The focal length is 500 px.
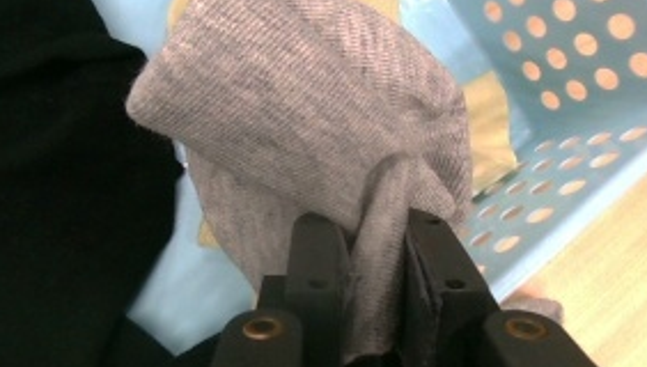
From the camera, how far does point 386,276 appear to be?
95 millimetres

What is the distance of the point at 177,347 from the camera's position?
19.9cm

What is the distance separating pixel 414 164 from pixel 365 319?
3.6cm

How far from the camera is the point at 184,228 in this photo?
0.662 feet

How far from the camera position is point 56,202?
0.180 m

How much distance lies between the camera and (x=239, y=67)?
0.303 feet

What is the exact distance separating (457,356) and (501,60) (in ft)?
0.589

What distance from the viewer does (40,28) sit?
0.181 m

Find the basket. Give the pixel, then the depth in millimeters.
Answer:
(611,69), 183 millimeters

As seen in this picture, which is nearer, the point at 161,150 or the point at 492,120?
the point at 161,150

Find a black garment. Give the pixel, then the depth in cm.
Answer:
(5, 228), 17.5 cm

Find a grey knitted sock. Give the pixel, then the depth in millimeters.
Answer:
(315, 115), 95 millimeters

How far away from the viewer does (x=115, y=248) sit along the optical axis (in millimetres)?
186

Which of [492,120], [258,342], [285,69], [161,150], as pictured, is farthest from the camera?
[492,120]

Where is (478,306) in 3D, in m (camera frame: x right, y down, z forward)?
(0.024, 0.019, 0.076)

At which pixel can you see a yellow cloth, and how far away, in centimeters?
[492,115], 21.7 centimeters

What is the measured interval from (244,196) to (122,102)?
0.323 feet

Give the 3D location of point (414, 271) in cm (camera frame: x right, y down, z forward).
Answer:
(1.6, 1.6, 8.8)

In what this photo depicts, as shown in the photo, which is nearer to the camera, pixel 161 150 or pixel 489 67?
pixel 161 150

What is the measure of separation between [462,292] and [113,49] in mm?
156

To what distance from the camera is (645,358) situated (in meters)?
0.247
